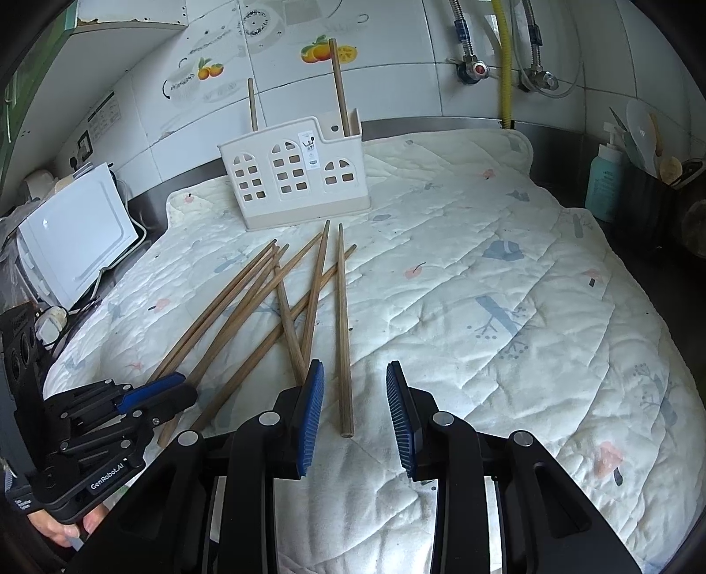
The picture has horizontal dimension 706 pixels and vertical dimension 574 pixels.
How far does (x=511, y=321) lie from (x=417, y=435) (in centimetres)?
13.9

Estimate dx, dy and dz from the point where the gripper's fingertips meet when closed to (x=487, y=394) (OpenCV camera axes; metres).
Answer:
(0.077, 0.018, 0.007)

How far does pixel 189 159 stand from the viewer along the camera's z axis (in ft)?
1.573

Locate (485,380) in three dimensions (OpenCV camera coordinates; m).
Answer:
(0.080, 0.048, 0.144)

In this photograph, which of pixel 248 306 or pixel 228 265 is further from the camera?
pixel 228 265

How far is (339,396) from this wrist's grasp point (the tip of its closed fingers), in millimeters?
34

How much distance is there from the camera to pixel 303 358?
179mm

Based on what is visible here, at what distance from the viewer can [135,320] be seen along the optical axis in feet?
0.856

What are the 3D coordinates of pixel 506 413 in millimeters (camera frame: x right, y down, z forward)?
(86, 63, 124)

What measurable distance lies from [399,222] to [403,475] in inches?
10.75

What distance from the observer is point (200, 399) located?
16.8cm

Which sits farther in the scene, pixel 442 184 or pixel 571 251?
pixel 442 184

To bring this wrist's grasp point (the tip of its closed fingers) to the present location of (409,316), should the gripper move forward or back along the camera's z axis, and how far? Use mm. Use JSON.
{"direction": "forward", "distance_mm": 66}

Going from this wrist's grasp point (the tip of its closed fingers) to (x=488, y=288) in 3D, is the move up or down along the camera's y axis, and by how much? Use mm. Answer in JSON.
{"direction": "up", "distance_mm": 46}

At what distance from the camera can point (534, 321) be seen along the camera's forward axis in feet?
0.544

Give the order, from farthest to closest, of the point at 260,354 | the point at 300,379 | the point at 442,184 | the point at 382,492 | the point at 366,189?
the point at 442,184 → the point at 366,189 → the point at 260,354 → the point at 300,379 → the point at 382,492

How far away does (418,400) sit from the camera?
0.091m

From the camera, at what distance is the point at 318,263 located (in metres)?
0.264

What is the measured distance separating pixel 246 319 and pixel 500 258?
0.237 metres

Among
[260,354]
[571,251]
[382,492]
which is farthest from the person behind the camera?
[571,251]

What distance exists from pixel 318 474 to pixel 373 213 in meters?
0.310

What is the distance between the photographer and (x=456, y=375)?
151mm

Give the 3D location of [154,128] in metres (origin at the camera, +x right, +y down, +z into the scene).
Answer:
(-0.470, -0.410, 0.418)

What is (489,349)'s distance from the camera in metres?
0.159

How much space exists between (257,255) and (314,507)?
0.883 feet

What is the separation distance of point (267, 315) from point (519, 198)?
373 millimetres
